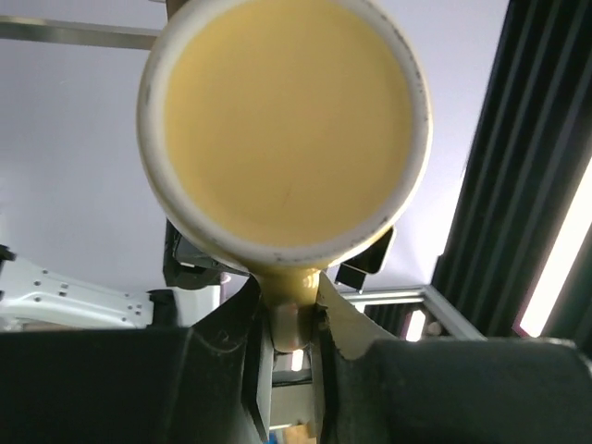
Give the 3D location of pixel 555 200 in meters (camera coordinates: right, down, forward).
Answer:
(1.343, -0.131, 1.856)

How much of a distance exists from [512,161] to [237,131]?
2.427 metres

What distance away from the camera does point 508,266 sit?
2154 millimetres

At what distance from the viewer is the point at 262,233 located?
7.5 centimetres

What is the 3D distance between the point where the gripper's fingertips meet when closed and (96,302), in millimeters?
404

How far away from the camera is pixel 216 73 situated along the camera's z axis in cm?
7.6

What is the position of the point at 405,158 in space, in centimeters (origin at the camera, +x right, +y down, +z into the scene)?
(2.3, -1.4, 7.8)

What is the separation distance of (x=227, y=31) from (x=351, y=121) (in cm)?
3.3

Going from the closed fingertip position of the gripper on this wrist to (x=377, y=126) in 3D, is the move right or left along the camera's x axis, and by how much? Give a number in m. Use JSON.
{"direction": "right", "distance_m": 0.019}

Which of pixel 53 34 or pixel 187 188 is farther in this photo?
pixel 53 34

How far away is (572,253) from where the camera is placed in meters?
1.732

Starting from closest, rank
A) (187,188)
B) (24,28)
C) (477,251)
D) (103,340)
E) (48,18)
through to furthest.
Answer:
(103,340) → (187,188) → (24,28) → (48,18) → (477,251)

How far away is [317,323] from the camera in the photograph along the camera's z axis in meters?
0.106

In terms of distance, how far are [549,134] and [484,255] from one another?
0.830 metres

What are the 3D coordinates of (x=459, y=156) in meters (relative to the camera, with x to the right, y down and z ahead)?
(0.359, -0.153, 0.796)

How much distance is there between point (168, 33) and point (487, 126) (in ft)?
8.538

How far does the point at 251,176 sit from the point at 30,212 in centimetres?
76.2

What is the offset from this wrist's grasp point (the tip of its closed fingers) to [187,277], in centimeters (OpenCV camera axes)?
(-10.0, 2.9, 18.5)

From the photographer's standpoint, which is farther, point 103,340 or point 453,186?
point 453,186

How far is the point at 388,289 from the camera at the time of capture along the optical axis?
89.7 cm

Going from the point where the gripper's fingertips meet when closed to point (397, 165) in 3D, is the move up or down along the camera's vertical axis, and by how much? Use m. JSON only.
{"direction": "up", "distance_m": 0.032}

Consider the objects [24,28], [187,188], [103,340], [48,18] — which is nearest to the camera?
[103,340]

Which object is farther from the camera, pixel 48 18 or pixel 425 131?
pixel 48 18

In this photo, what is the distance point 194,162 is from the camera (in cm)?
7.4

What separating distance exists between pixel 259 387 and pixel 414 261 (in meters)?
0.856

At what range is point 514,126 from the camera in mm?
2077

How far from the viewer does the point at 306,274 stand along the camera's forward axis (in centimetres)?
8.9
